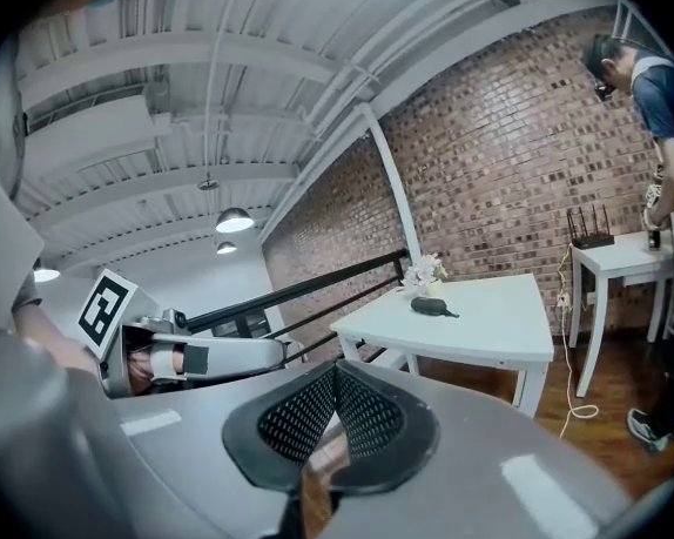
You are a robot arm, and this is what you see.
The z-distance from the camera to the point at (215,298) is 4.97m.
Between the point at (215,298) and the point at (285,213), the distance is 3.69m.
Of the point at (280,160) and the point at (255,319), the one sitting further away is the point at (255,319).
